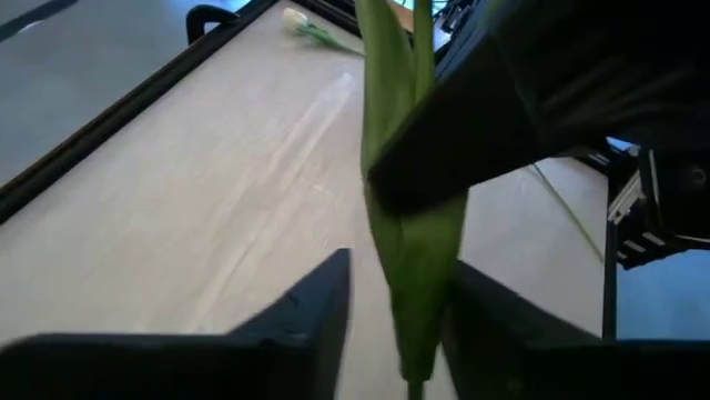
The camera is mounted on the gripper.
nearer the camera? the long green stem at (x=402, y=222) or point (x=64, y=28) -> The long green stem at (x=402, y=222).
Point (x=198, y=252) and point (x=98, y=68): distance? -> 1622 mm.
